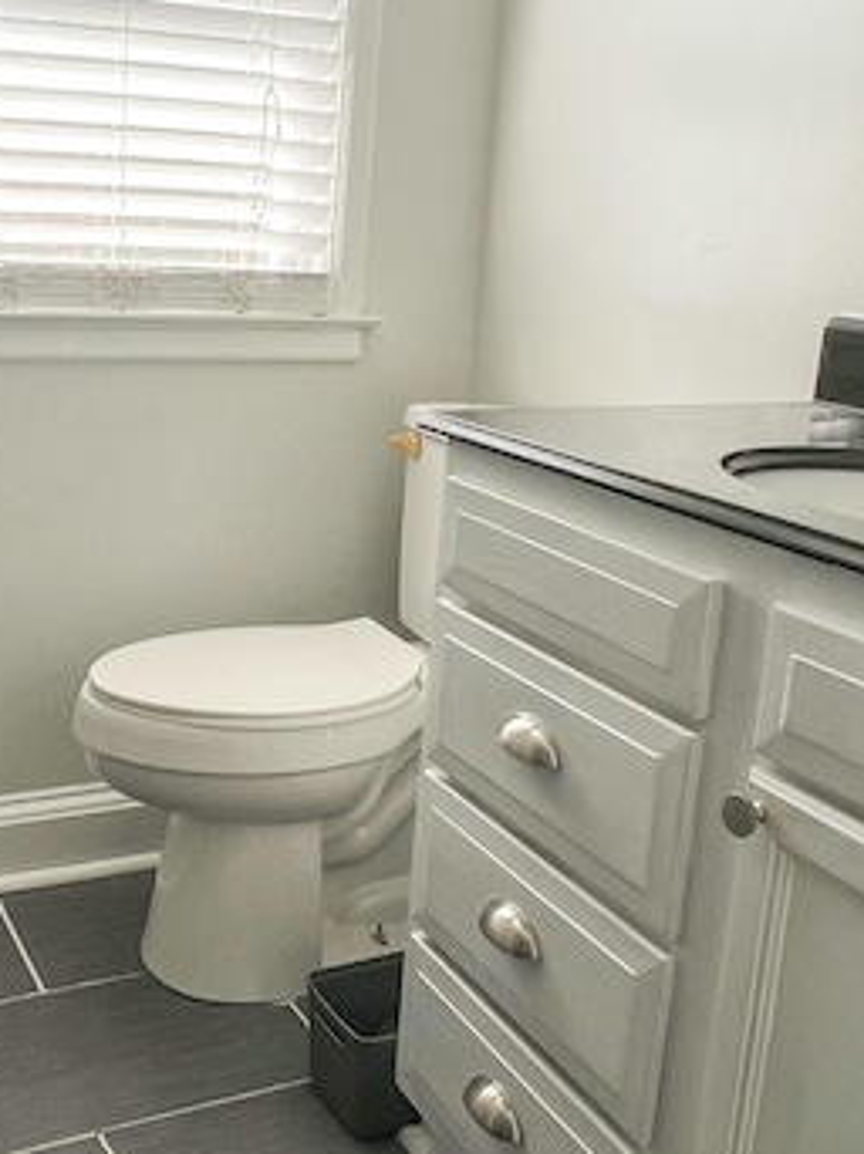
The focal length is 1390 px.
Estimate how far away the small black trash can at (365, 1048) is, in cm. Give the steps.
Edge pixels: (352, 960), (366, 1144)
Physical size ≈ 23.6 cm
Size in the image = √((366 − 352)² + (1144 − 960)²) = 185 px
Depth = focal length × physical size / size in the image = 1390 × 23.6 / 185 = 177.3 cm
